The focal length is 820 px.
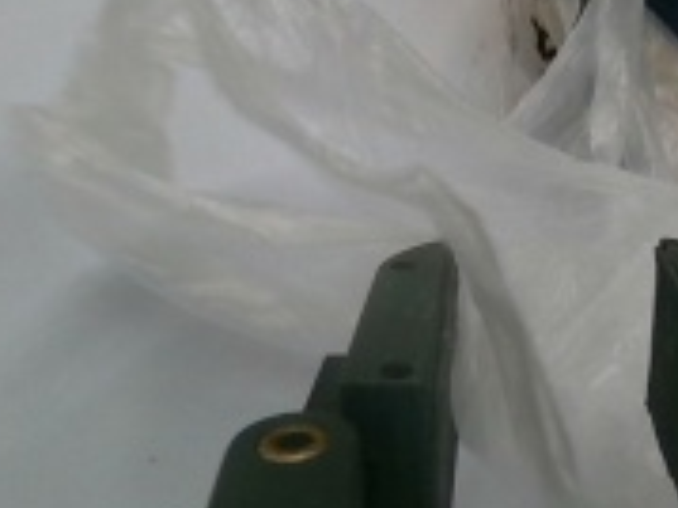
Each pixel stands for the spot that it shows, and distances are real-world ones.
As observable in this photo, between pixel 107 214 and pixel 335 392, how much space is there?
3.70 inches

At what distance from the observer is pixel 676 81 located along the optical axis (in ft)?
0.616

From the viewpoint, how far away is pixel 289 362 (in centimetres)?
16.5

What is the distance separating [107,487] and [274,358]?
0.038 metres

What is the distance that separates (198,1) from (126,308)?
0.062m

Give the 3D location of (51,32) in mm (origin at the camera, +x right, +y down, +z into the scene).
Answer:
(-73, -57, 225)

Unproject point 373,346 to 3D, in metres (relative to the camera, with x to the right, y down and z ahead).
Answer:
(0.004, 0.009, 0.081)

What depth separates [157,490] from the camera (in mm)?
148

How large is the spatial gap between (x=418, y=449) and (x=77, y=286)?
117 millimetres

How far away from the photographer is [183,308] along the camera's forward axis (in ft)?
0.561

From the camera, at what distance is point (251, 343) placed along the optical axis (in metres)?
0.168

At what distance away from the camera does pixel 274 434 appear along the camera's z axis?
7.2cm

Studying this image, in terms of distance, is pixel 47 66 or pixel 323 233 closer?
pixel 323 233

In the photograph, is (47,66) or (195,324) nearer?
(195,324)

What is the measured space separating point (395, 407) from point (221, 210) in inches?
3.66

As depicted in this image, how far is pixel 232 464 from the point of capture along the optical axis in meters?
0.069

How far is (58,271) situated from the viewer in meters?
0.176

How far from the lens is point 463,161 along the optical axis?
155mm

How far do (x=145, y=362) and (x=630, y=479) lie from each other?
3.68 inches

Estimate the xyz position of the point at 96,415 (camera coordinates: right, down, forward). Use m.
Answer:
(-0.043, 0.029, 0.156)
